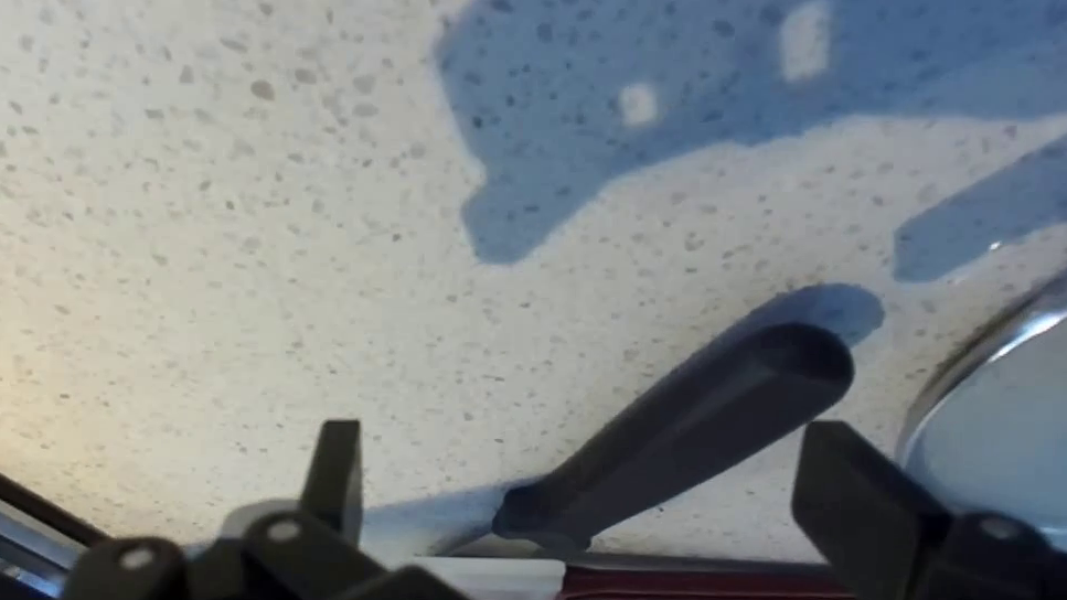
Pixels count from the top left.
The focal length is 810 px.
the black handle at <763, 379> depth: 18.7 centimeters
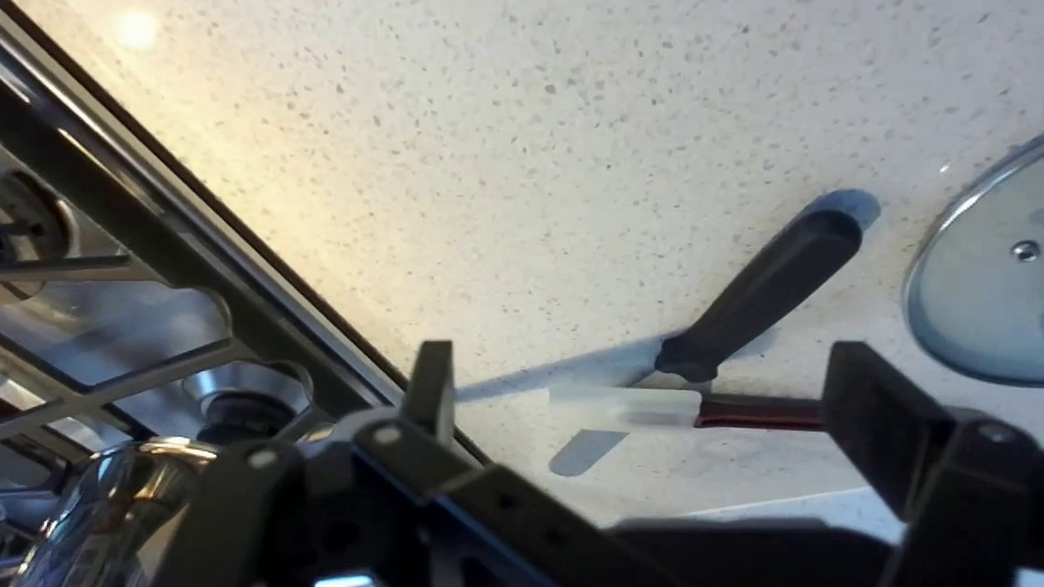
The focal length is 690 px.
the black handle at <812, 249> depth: 29.6 centimeters
